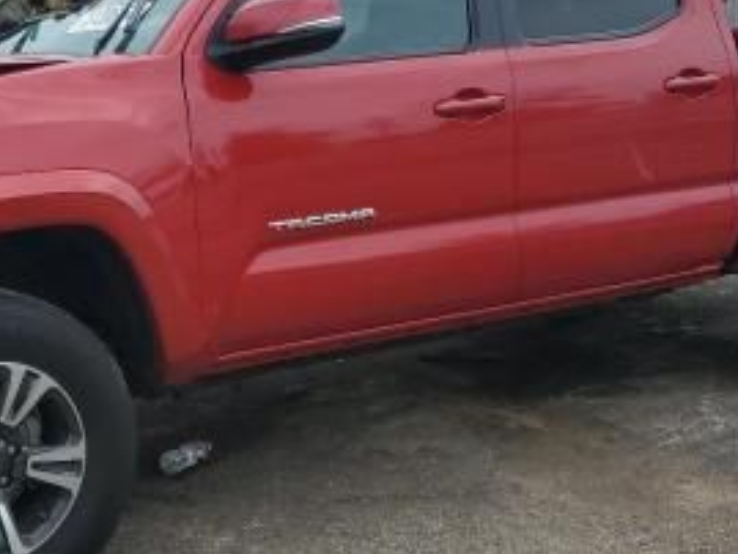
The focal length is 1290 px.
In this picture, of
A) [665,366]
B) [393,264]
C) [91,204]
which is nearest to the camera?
[91,204]

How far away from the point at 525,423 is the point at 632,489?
67cm

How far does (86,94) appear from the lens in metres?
3.18

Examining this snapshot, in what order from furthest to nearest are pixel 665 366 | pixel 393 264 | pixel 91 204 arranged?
pixel 665 366
pixel 393 264
pixel 91 204

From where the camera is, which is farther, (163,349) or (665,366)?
(665,366)

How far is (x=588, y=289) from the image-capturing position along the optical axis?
14.2 ft

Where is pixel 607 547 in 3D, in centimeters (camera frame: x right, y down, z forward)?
(64, 74, 364)

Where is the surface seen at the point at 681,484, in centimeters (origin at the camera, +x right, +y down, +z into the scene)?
(95, 63, 412)

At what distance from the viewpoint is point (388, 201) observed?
12.1 ft

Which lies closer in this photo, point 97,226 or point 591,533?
point 97,226

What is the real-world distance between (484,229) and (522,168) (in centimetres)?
23

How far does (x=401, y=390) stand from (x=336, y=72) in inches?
70.6

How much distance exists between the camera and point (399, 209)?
147 inches

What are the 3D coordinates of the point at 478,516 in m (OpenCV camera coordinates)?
(0.31, 0.70, 3.85)

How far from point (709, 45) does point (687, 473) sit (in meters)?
1.43

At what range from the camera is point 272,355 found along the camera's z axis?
11.8 ft

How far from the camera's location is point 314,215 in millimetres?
3568

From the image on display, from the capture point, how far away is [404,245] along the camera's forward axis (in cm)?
376

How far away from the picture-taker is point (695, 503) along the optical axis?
396cm

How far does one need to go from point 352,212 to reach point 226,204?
41 centimetres

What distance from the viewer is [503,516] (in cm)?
385

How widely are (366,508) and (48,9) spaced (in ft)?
6.20

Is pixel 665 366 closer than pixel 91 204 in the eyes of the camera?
No
